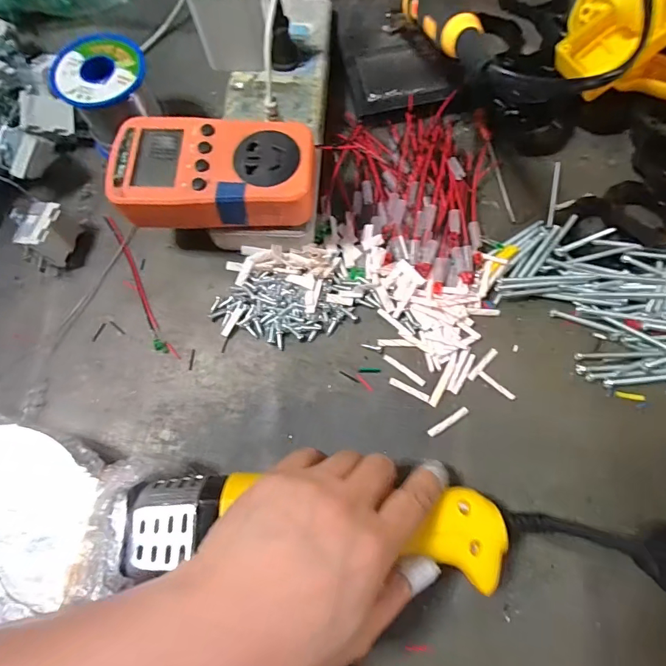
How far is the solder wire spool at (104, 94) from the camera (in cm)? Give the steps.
Edges: (85, 35), (149, 115)
Real size ≈ 7.8 cm
Apparent size = √((149 - 85)² + (115 - 35)²) = 102 px
Focal length ≈ 420 px
Distance from the camera = focal length · real size / apparent size = 420 · 7.8 / 102 = 32.1 cm
